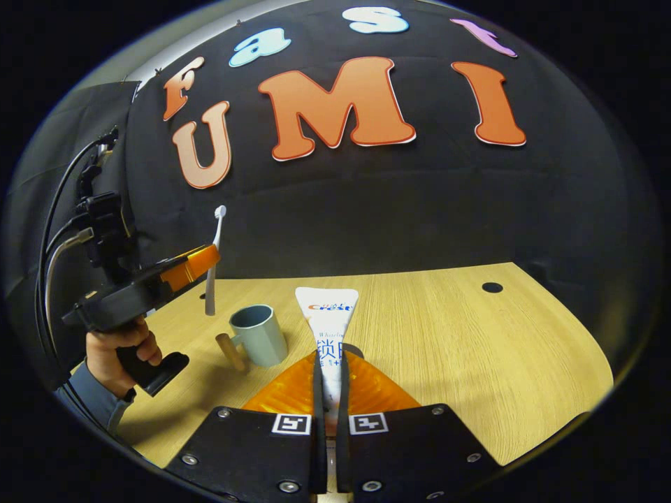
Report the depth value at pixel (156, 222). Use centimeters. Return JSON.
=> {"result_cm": 72}
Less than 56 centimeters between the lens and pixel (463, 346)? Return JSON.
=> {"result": true}
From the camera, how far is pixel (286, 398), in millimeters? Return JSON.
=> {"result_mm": 81}
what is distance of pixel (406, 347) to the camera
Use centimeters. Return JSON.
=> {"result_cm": 32}
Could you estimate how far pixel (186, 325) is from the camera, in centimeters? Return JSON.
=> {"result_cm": 46}
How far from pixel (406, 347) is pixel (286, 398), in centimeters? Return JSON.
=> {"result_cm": 30}
